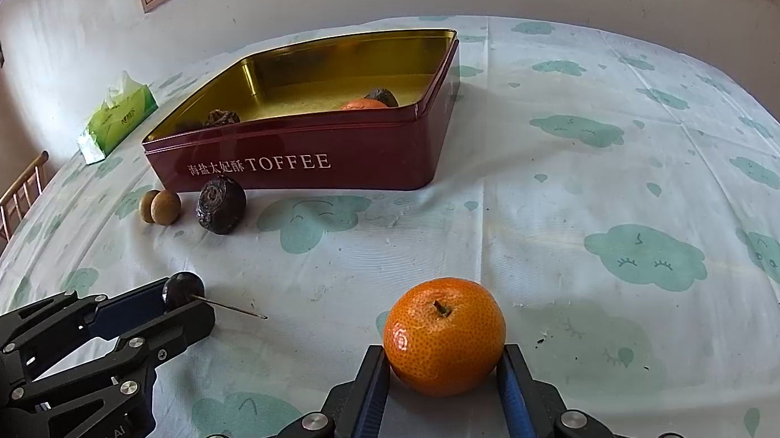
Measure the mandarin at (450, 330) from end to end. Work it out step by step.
Actual span ≈ 4.1 cm
Edge pixels: (400, 380), (489, 292)
Apparent span = √((489 − 400)² + (380 − 292)²) = 125 px
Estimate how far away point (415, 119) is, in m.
0.161
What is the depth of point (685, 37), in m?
0.463
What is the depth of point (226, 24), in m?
0.570
